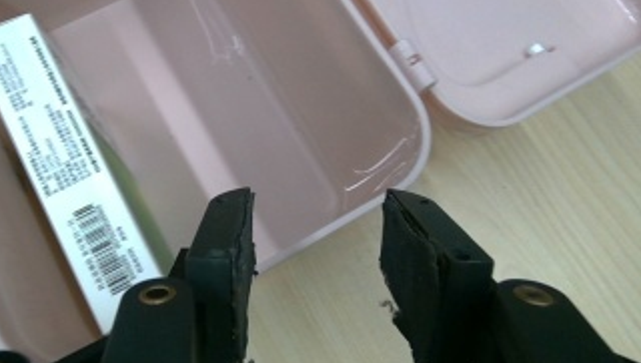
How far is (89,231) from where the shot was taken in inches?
6.30

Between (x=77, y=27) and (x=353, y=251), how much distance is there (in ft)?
0.765

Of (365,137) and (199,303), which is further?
(365,137)

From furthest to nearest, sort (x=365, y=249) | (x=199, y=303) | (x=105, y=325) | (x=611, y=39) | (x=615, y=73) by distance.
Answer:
(x=615, y=73)
(x=365, y=249)
(x=611, y=39)
(x=105, y=325)
(x=199, y=303)

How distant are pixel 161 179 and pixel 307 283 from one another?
111 mm

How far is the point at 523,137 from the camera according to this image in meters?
0.309

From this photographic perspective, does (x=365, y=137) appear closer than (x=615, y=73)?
Yes

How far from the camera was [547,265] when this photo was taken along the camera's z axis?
28.9 centimetres

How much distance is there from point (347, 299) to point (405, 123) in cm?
13.7

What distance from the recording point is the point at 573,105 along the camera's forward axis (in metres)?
0.321

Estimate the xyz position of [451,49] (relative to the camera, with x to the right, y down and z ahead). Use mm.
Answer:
(60, -61, 208)

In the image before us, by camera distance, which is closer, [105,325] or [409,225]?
[409,225]

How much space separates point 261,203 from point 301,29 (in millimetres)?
107

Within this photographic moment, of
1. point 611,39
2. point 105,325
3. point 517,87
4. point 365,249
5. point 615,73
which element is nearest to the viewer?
point 105,325

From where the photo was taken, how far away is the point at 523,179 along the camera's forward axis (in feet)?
0.988

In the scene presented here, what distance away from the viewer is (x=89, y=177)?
0.165 m

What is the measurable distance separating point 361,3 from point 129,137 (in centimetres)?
17.0

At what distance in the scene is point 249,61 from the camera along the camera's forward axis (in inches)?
11.39

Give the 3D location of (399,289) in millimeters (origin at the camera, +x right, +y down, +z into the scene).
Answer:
(16, 23, 91)

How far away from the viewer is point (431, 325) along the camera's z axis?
0.252ft

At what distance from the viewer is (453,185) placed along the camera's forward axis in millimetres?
293

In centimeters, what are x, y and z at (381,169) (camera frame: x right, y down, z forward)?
(2.5, -0.5, 18.5)

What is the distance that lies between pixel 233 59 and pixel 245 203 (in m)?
0.215
